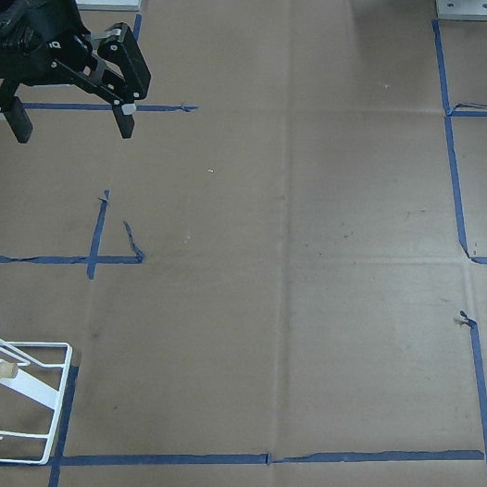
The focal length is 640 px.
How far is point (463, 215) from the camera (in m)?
0.899
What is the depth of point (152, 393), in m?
0.765
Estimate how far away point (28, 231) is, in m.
0.860
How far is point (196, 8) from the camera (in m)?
1.058
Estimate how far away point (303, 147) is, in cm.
94.3
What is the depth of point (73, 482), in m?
0.711
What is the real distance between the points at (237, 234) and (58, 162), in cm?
27.9
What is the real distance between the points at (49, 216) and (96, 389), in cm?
24.4
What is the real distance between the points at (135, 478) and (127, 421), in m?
0.061
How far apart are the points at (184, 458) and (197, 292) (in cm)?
19.6
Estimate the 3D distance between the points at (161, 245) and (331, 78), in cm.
36.3
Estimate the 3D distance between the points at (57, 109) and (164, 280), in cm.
32.0
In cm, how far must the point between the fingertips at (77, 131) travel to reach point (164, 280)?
31.0
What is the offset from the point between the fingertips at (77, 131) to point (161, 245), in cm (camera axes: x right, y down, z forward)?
0.0, 13.8, 27.8
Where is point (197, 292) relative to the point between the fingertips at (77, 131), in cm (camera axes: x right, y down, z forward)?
5.4, 19.4, 24.9
